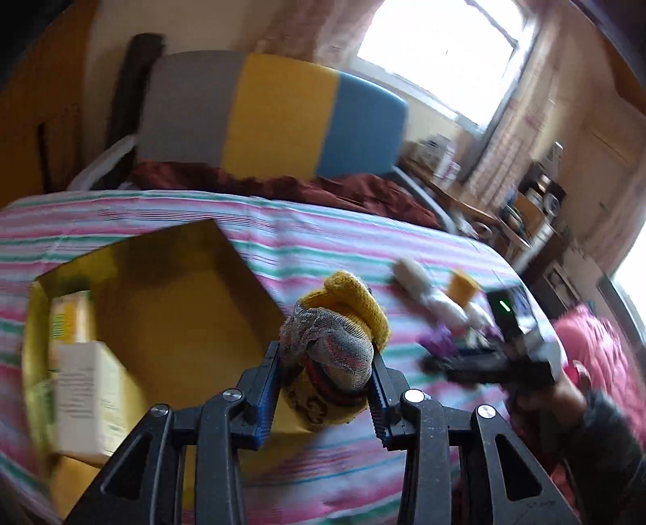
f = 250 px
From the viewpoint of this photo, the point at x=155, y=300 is 0.248 m away.
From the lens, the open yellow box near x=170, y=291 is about 0.264 m away.
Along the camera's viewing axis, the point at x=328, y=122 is 0.835 m out.
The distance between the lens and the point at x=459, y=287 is 0.404 m.
